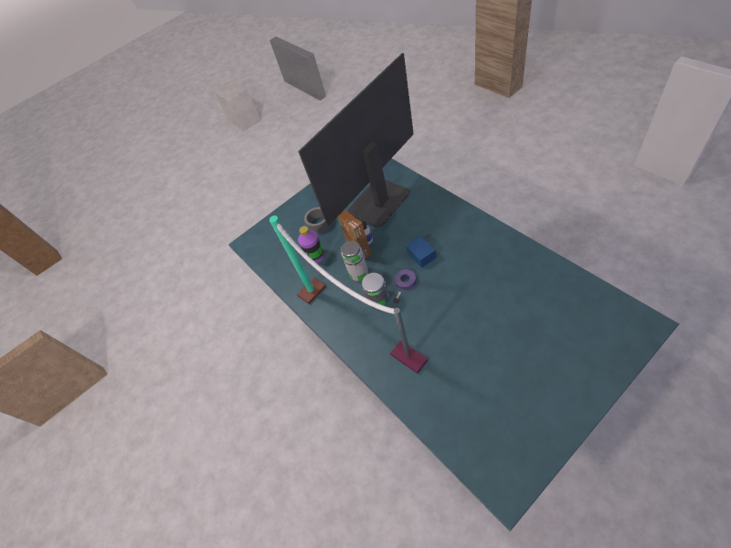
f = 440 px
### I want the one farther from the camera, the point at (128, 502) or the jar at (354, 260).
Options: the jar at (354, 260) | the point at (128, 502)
the point at (128, 502)

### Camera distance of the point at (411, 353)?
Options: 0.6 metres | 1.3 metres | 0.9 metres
1.3 metres

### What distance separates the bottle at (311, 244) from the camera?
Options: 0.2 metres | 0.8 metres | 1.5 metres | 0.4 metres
1.5 metres

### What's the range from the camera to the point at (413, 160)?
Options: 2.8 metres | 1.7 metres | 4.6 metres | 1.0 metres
2.8 metres

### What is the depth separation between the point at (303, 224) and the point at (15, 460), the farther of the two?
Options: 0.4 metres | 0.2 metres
0.4 metres

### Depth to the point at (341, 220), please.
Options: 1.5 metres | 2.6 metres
1.5 metres

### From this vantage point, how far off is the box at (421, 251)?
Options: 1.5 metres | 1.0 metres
1.5 metres

